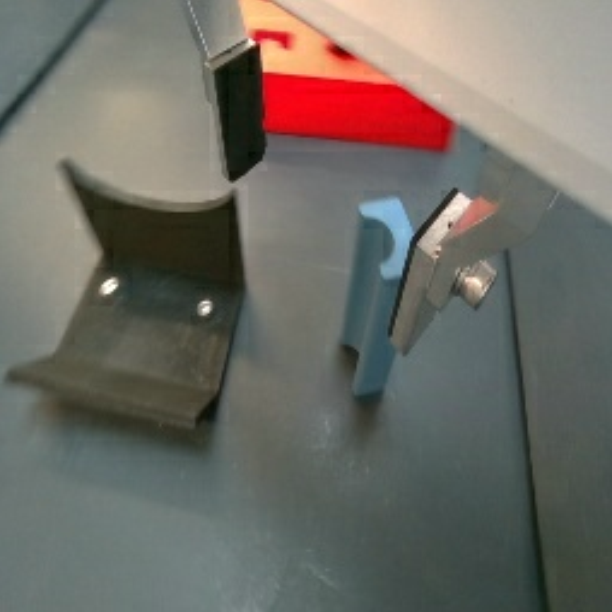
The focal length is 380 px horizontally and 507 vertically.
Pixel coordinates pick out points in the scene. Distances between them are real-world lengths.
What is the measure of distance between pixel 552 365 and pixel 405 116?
207 millimetres

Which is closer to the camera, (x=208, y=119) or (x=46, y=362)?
(x=46, y=362)

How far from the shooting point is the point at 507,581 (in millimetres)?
215

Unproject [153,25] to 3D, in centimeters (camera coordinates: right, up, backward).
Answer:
(-19.2, 26.5, -46.4)

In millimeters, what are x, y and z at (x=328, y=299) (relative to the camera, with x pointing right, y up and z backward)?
(18, 4, -294)

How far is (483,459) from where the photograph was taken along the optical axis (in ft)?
0.804

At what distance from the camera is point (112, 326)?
0.883 feet

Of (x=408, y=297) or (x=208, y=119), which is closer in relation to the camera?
(x=408, y=297)

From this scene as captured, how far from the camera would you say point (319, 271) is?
30.7cm

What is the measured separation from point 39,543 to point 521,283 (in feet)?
1.158

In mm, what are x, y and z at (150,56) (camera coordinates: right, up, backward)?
(-182, 220, -434)

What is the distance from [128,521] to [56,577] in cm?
4.1

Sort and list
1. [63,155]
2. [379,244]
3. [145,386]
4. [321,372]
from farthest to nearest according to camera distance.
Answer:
[63,155]
[321,372]
[145,386]
[379,244]

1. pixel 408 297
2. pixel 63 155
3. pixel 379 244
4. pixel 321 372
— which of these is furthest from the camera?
pixel 63 155

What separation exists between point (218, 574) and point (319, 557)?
0.190ft

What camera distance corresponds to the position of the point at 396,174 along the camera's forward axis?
0.359 meters

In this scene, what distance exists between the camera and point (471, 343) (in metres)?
0.283

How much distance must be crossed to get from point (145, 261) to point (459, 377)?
0.800 feet

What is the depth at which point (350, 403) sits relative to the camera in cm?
25.8

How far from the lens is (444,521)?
0.747ft

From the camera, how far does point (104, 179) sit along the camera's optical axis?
344mm

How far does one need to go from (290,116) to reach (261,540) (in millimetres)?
284

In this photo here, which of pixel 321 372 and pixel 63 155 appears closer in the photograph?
pixel 321 372
